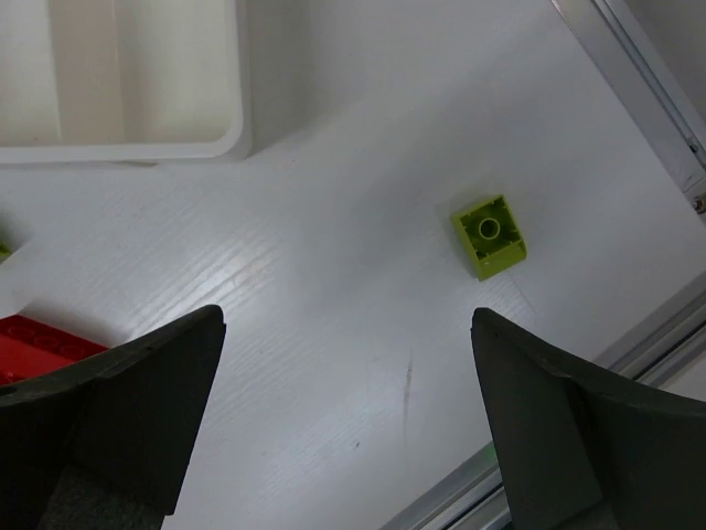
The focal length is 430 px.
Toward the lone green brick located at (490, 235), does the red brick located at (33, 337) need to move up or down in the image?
up
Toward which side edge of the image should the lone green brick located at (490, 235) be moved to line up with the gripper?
left
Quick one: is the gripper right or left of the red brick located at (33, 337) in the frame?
right
